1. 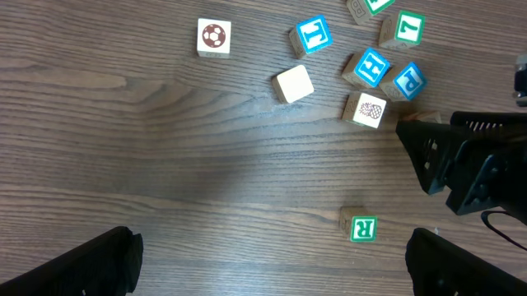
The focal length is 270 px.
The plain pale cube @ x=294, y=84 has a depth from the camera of 26cm.
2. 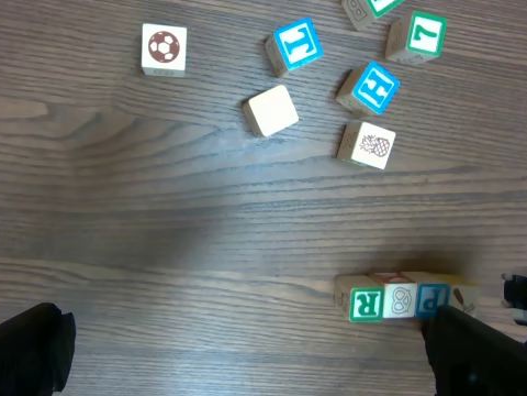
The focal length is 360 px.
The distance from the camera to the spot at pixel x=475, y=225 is 35cm.
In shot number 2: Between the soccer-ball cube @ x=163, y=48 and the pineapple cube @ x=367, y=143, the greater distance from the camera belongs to the pineapple cube.
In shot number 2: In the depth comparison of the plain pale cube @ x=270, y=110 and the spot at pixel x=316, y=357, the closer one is the plain pale cube @ x=270, y=110.
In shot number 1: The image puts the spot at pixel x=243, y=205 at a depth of 31cm.
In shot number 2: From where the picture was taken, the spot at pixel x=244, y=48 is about 29cm away.
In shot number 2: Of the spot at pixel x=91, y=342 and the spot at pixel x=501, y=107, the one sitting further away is the spot at pixel x=501, y=107.
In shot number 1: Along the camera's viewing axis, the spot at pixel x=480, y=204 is 22cm out.
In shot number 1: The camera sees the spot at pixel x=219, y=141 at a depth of 29cm.
